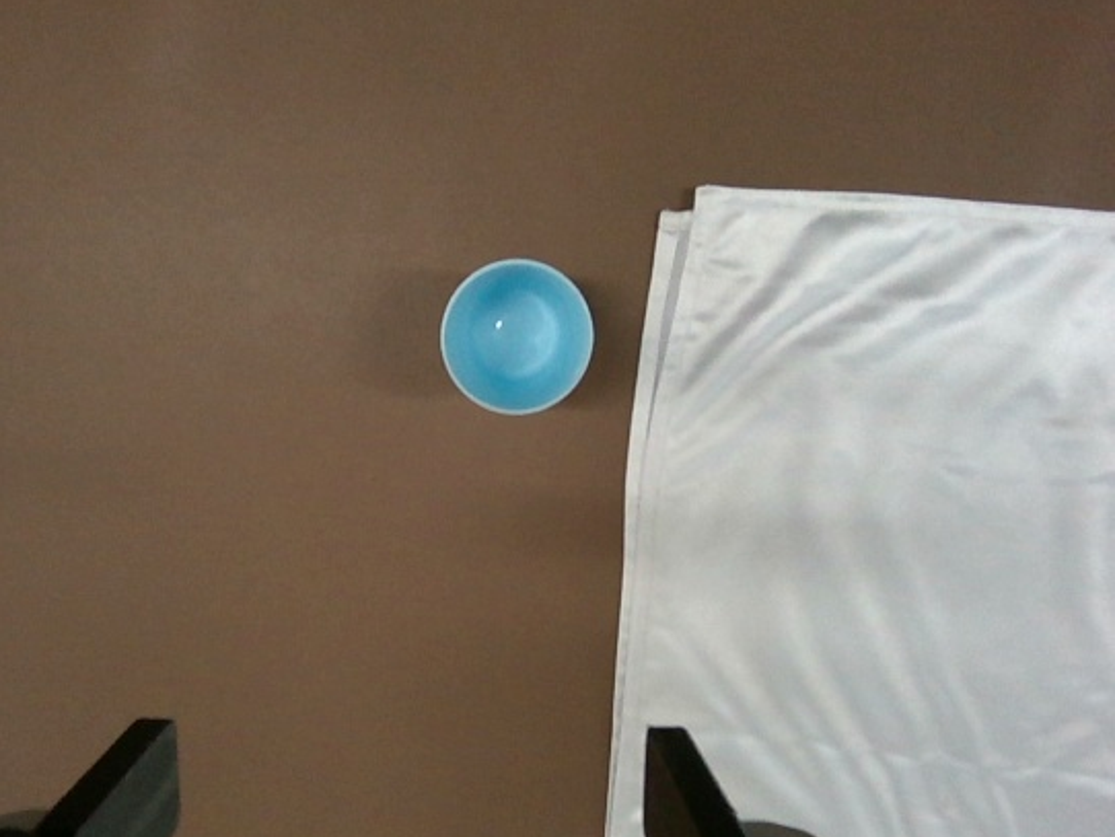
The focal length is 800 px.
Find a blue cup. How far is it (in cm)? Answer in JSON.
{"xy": [519, 328], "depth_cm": 47.7}
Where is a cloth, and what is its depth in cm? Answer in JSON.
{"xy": [871, 591], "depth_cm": 49.5}
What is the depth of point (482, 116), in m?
0.460
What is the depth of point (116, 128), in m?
0.472
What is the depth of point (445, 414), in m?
0.492
